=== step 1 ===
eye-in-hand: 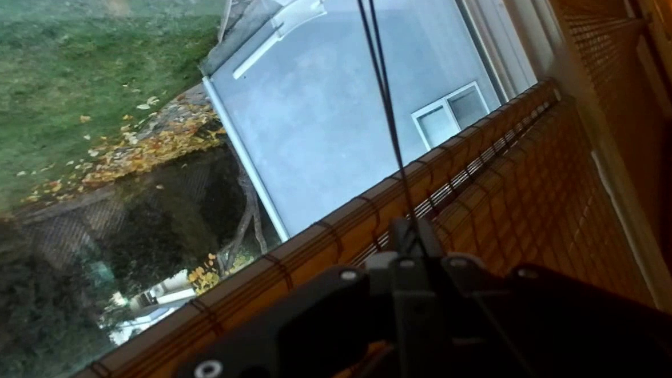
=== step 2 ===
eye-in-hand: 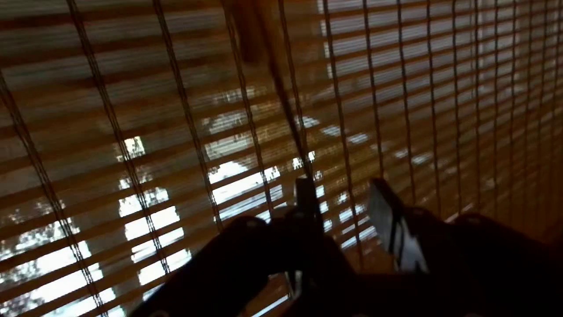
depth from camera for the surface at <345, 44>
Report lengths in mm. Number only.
327
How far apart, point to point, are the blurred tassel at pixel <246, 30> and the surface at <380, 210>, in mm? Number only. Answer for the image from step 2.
200
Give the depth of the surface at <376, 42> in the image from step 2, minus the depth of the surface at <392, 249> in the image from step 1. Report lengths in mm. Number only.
195
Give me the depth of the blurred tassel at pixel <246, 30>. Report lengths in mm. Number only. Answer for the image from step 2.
277
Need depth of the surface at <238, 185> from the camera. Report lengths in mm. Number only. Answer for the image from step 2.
299
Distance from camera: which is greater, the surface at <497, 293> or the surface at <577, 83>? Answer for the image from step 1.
surface at <577, 83>
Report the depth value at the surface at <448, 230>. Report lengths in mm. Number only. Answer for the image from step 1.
365
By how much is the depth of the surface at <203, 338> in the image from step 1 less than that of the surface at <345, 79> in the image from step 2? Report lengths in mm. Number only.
151
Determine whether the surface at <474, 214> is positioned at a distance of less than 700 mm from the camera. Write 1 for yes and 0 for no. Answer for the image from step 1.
1
